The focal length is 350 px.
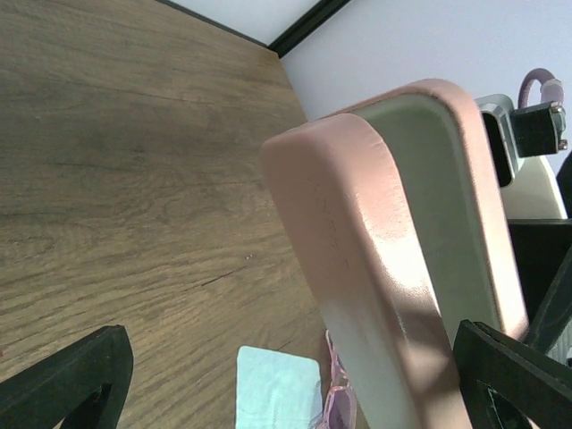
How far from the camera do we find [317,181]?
0.096m

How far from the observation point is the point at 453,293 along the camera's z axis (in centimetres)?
11.6

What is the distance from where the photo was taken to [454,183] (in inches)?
3.95

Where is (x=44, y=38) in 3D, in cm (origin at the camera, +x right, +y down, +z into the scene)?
(-23.7, -17.3, 33.5)

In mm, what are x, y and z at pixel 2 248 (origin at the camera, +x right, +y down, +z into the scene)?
(-202, 21, 243)

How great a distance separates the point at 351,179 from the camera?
0.085m

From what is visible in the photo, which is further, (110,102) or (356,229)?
(110,102)

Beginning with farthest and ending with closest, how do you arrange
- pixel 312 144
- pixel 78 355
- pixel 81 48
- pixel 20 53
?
pixel 81 48 > pixel 20 53 > pixel 312 144 > pixel 78 355

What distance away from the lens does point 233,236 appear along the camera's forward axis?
430 millimetres

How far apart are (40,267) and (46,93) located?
0.542 feet

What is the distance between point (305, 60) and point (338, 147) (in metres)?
0.772

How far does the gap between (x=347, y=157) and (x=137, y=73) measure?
1.343 ft

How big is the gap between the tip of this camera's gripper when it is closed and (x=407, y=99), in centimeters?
7.7

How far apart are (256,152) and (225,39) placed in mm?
230

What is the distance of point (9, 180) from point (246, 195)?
0.266 metres

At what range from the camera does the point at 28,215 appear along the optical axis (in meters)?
0.264

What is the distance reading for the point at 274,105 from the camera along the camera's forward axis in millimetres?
650

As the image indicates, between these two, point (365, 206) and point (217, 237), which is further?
point (217, 237)

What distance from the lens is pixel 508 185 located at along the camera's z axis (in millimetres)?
172

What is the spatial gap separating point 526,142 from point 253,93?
1.671ft

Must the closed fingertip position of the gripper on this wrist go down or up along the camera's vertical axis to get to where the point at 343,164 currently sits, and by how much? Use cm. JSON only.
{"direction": "up", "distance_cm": 4.8}

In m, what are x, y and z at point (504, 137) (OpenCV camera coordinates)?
(0.100, -0.038, 0.162)

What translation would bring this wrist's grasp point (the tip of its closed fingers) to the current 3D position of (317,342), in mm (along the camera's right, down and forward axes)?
(37, 134, 377)

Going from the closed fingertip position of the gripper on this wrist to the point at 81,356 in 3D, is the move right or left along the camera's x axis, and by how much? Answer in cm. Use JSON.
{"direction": "left", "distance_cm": 4.5}

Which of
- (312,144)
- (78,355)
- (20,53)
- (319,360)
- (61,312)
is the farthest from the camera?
(319,360)

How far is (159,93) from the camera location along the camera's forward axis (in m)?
0.427

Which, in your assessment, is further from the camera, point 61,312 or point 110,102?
point 110,102
